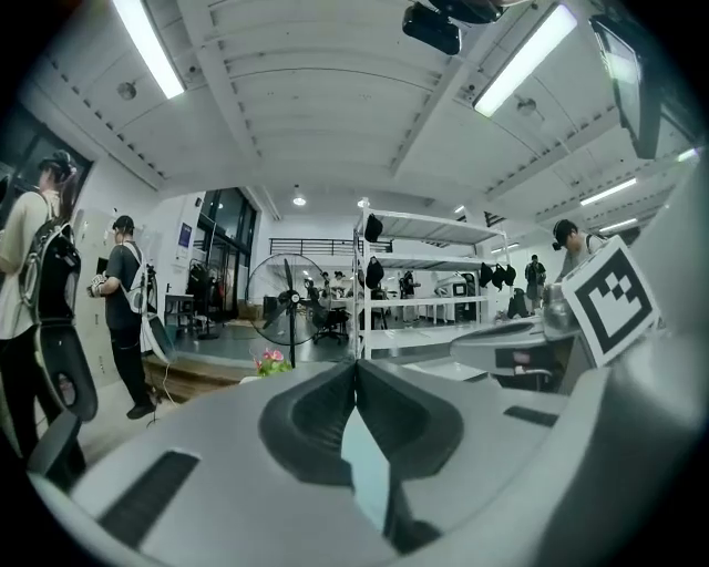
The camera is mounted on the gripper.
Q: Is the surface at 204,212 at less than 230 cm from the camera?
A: No
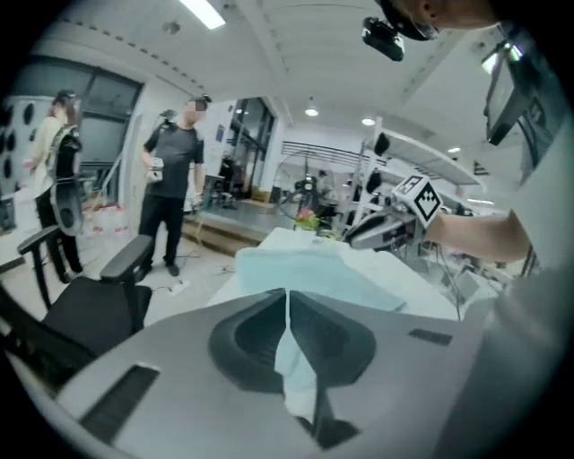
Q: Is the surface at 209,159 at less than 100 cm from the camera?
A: No
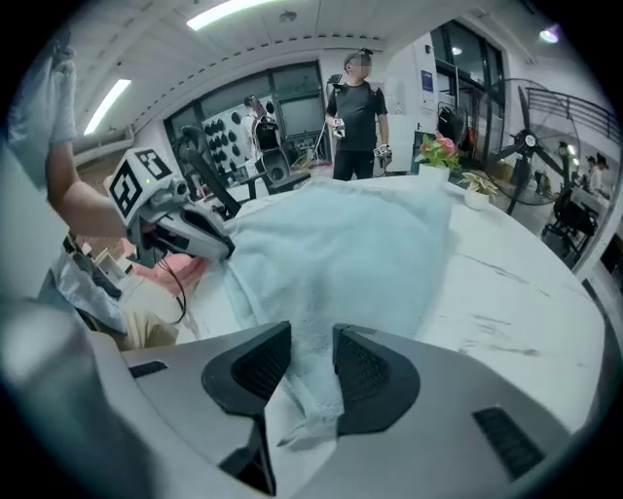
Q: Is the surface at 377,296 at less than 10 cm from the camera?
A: No
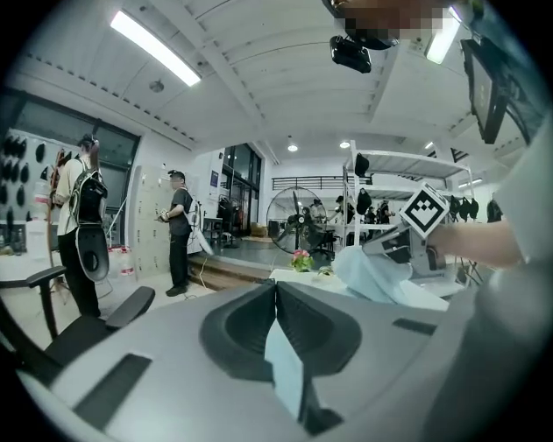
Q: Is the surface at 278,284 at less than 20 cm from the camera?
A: Yes
